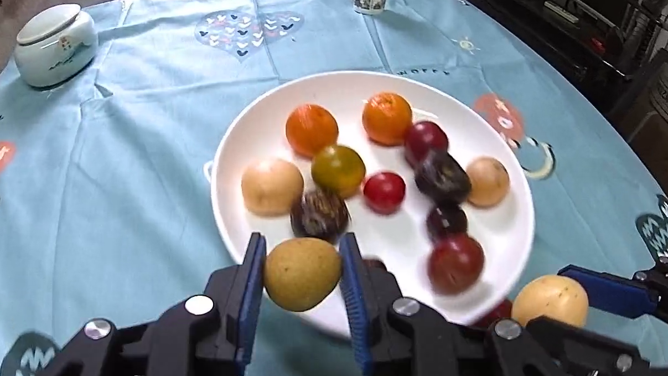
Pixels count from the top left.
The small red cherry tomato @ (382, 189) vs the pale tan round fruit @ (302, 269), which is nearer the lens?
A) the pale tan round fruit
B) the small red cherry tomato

A

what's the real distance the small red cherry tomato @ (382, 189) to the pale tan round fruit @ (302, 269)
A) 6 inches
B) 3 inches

A

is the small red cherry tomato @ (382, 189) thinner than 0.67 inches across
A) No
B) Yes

A

